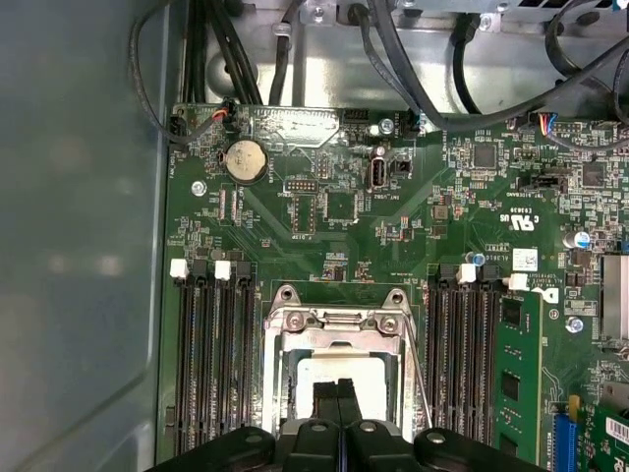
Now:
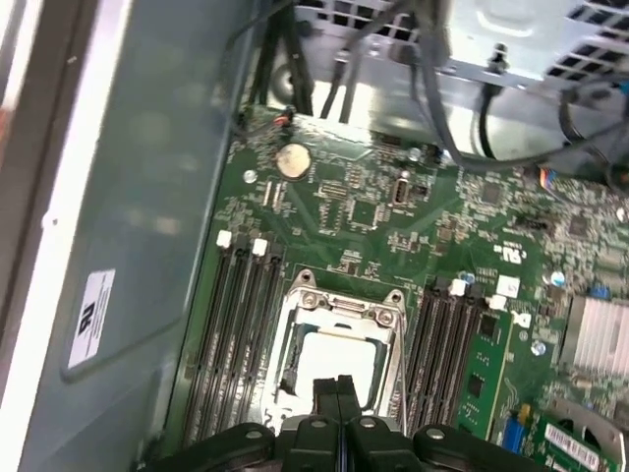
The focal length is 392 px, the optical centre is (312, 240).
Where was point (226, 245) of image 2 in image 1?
[182, 275]
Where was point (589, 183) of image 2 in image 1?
[595, 122]
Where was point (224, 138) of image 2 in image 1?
[159, 149]
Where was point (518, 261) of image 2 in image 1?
[531, 227]
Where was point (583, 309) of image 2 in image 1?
[618, 269]
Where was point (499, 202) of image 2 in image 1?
[496, 163]
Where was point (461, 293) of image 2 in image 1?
[472, 278]
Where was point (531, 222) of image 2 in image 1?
[537, 180]
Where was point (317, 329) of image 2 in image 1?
[311, 354]
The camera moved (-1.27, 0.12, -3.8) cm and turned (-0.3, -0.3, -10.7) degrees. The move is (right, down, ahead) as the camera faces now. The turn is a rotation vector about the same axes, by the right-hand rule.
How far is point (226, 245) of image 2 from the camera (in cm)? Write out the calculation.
Match in image 1: (182, 275)
Lens distortion: small
Corrected for the turn = (182, 275) rotated by (0.3, 0.3, 10.7) degrees = (180, 248)
Shift in x = 180 - 226 = -46 px
Pixels from centre = 180 - 312 = -132 px
Depth = (focal length * move right - pixels from centre * move ahead) / shift = (392 * (-1.27) - (-132) * (-3.8)) / (-46) = (-497.84 - 501.6) / (-46) = -999.44 / (-46) = 21.7 cm
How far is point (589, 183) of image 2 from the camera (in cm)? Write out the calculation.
Match in image 1: (595, 122)
Lens distortion: small
Corrected for the turn = (595, 122) rotated by (0.3, 0.3, 10.7) degrees = (616, 174)
Shift in x = 616 - 589 = 27 px
Pixels from centre = 616 - 312 = 304 px
Depth = (focal length * move right - pixels from centre * move ahead) / shift = (392 * (-1.27) - 304 * (-3.8)) / 27 = (-497.84 - (-1155.2)) / 27 = 657.36 / 27 = 24.3 cm
